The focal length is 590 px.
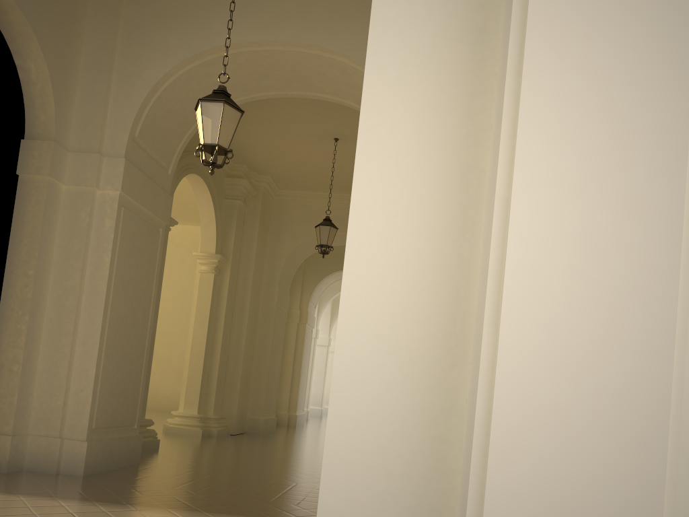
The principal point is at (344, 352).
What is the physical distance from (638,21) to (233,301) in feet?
43.5

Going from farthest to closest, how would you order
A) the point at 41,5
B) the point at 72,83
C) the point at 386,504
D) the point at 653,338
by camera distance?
the point at 72,83 > the point at 41,5 > the point at 386,504 > the point at 653,338

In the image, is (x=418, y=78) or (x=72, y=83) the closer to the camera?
(x=418, y=78)

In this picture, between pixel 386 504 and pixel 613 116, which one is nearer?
pixel 613 116

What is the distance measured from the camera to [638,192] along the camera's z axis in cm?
194

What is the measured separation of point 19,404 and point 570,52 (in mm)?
7041

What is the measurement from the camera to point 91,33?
24.9 ft

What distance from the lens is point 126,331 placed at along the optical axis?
7973 millimetres

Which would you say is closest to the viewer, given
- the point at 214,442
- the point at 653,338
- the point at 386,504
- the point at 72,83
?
the point at 653,338

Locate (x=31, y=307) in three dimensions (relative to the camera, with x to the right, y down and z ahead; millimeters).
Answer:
(-3754, -542, 7062)

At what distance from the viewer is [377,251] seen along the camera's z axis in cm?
243

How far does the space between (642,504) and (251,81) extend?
8.10 meters

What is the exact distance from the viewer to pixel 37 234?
23.3 ft

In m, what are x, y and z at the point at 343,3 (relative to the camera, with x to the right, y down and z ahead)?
(-0.01, -4.33, 7.30)

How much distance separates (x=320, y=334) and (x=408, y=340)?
2710cm

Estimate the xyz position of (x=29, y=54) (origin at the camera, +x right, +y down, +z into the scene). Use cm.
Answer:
(-366, -347, 686)

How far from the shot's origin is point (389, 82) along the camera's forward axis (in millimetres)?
2480

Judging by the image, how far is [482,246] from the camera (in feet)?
7.59

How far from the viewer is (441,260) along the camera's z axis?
239 cm

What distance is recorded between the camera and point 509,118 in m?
2.04

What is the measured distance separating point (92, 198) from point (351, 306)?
243 inches

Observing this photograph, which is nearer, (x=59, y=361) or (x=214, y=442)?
(x=59, y=361)

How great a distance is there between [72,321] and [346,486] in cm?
604
